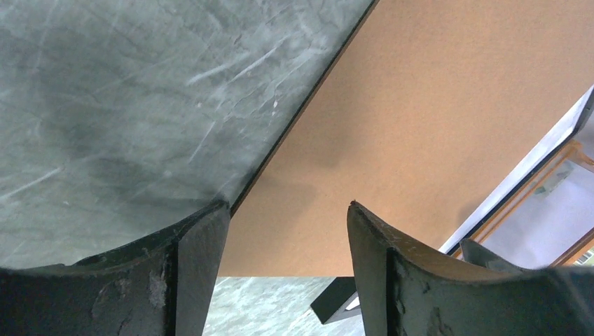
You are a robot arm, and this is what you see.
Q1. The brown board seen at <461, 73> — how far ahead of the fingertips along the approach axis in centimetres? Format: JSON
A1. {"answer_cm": 8.1}

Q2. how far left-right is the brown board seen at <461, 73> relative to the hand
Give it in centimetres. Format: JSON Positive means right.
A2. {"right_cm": 10.6}

